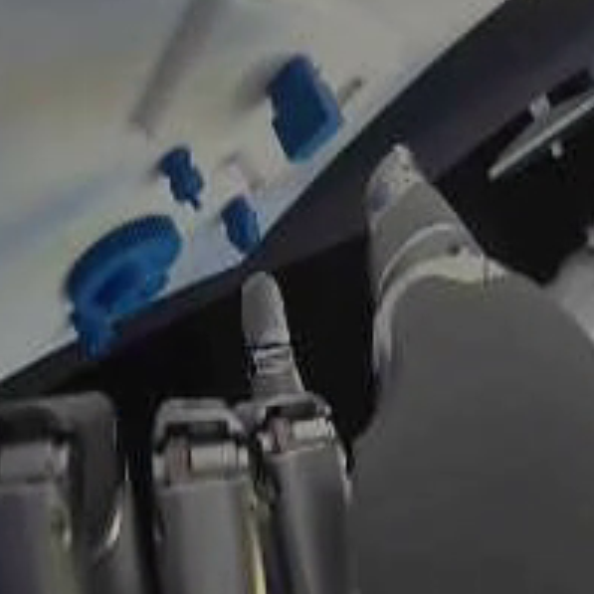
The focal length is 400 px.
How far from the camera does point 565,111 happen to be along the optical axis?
125.7 centimetres

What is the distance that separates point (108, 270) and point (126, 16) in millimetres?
111

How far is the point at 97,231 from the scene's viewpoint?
169 millimetres

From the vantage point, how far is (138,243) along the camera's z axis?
18.2cm

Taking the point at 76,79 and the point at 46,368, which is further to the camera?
the point at 46,368

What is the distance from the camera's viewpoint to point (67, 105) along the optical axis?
3.90 inches

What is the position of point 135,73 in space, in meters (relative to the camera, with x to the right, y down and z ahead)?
(-0.047, -0.051, 0.107)

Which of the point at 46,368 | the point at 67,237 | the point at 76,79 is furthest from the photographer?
the point at 46,368

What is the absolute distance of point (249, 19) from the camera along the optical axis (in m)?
0.111

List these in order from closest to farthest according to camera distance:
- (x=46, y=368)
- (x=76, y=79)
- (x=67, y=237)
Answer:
(x=76, y=79)
(x=67, y=237)
(x=46, y=368)

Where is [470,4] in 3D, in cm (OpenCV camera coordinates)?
(7.9, -11.9, 17.0)

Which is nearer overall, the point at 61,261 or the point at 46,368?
the point at 61,261

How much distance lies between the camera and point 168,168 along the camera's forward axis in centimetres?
16.0

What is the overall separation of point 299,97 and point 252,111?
0.028 m

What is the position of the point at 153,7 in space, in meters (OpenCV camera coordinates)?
(-0.037, -0.058, 0.092)

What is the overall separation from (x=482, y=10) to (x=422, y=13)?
0.178 ft

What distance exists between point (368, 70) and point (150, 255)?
0.408 ft

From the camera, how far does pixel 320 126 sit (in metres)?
0.135

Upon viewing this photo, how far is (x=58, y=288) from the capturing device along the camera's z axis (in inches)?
7.19

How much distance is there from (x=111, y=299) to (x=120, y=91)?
0.108m

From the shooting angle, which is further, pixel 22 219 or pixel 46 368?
pixel 46 368

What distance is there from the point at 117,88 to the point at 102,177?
40 millimetres

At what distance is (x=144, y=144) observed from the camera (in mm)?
142
